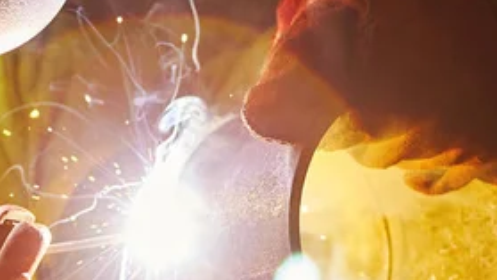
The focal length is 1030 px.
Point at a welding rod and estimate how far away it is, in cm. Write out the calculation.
Pixel: (84, 243)
Opposite edges: (47, 250), (123, 238)
Span in the image = √((123 - 47)² + (250 - 238)²) = 77 px
Physical span ≈ 5.4 cm
Distance from the camera = focal length × physical span / span in the image = 1030 × 5.4 / 77 = 72.2 cm
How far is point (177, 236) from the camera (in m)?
0.689
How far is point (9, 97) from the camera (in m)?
0.836
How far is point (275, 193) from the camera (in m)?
0.596
